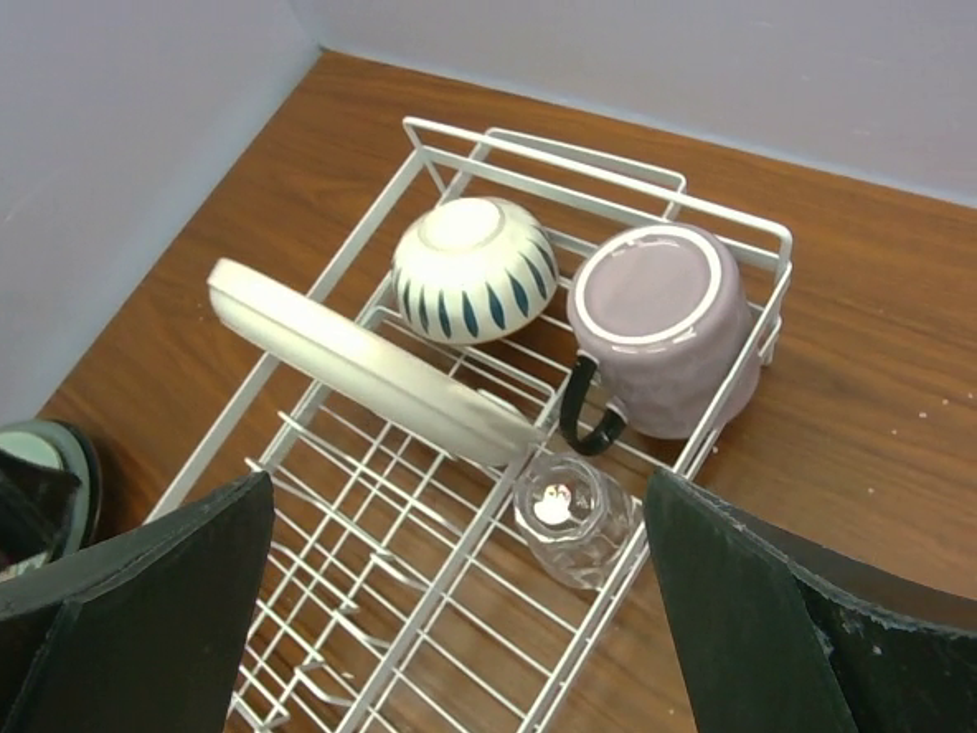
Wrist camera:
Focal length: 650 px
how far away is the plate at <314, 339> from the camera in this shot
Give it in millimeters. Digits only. 258
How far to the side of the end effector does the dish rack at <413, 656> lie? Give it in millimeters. left 30
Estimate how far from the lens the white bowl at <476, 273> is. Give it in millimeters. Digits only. 394
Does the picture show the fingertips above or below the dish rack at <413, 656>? above
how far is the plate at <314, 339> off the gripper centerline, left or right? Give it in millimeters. left 57
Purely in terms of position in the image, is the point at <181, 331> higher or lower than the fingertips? higher
